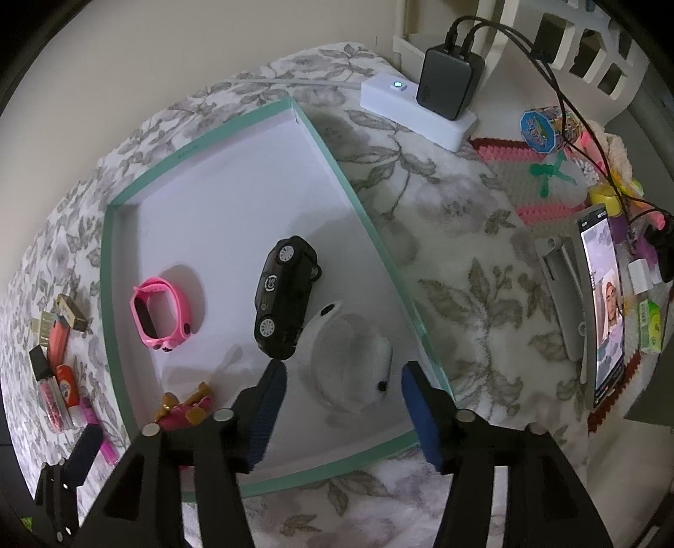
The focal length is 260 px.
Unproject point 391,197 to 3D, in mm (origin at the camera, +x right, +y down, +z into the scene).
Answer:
(39, -78, 189)

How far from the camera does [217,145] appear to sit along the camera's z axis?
0.665 feet

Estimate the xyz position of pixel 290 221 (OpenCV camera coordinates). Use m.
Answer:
(-0.039, -0.057, 0.186)

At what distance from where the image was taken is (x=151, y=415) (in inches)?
6.20

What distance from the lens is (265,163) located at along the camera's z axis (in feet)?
0.663

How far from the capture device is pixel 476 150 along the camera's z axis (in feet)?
0.674

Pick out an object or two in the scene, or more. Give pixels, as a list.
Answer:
- white round case (349, 362)

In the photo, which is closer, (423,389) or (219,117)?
(423,389)

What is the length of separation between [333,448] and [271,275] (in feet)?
0.381

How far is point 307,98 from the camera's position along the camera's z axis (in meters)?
0.227

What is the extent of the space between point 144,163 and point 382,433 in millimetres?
387

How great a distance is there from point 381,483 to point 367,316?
11.7 cm

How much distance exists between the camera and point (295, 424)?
15.4 cm

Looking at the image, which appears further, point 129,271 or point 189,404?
point 129,271

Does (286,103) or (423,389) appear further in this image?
(286,103)

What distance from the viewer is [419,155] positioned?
0.652 ft

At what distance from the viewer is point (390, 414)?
0.499 feet

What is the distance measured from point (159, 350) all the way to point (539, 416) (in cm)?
30.7
